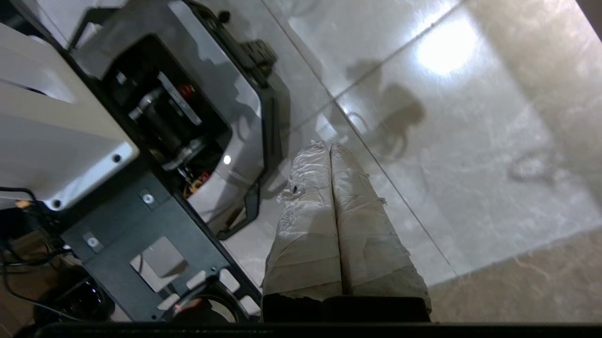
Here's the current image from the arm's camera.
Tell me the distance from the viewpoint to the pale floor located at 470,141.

Along the camera's viewing axis, the pale floor located at 470,141 is 0.699 m out.

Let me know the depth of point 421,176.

From the viewpoint of this photo, point 421,176 is 0.761 m away.

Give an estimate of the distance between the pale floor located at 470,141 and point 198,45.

Between the pale floor located at 470,141 and point 198,45, the distance is 0.619 m.

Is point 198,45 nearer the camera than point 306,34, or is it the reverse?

Between point 198,45 and point 306,34, the one that comes first in depth is point 198,45.

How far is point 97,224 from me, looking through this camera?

The camera's distance to point 97,224 comes out to 0.401 m.

